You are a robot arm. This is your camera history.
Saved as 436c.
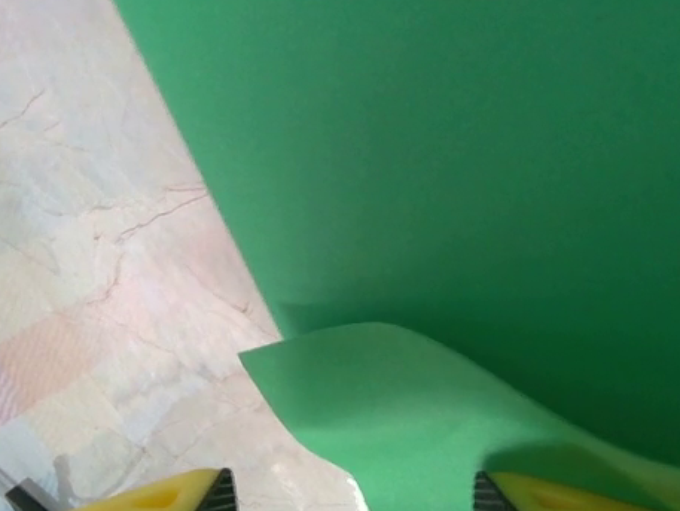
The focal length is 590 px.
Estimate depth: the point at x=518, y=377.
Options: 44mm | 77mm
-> 77mm
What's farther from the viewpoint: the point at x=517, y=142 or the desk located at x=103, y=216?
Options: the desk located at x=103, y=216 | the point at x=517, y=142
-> the desk located at x=103, y=216
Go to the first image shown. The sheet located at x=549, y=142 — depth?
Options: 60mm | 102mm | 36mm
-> 60mm
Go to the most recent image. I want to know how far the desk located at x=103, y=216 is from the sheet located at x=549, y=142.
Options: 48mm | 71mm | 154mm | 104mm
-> 104mm
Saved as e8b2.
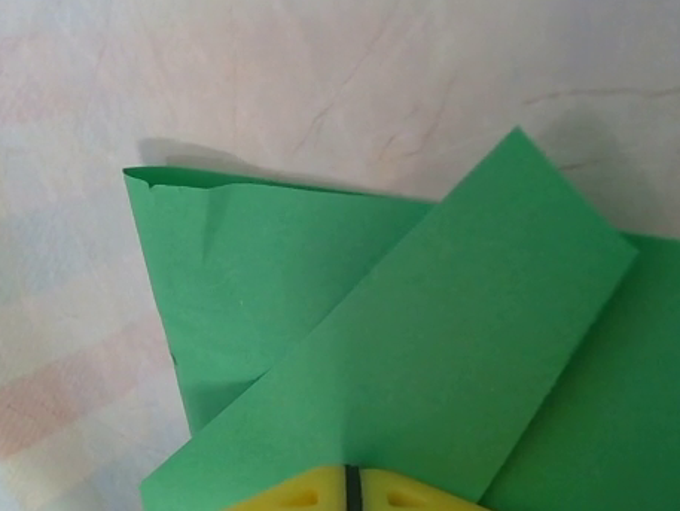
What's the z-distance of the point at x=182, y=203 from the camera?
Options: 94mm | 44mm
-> 94mm
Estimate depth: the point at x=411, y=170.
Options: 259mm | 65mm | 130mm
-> 65mm
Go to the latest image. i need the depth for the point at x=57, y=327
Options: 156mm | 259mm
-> 156mm
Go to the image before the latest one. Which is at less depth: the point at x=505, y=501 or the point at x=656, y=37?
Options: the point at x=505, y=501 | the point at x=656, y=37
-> the point at x=656, y=37
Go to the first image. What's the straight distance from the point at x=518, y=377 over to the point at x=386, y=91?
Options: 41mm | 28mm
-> 41mm
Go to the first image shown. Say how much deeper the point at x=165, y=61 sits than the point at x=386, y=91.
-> 23mm
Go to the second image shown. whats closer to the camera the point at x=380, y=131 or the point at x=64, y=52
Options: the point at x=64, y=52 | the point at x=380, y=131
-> the point at x=380, y=131
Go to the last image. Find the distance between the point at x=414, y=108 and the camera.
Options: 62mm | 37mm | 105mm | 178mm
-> 62mm
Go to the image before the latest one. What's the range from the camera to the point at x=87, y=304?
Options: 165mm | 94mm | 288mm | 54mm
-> 165mm
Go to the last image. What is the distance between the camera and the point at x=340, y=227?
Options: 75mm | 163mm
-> 75mm
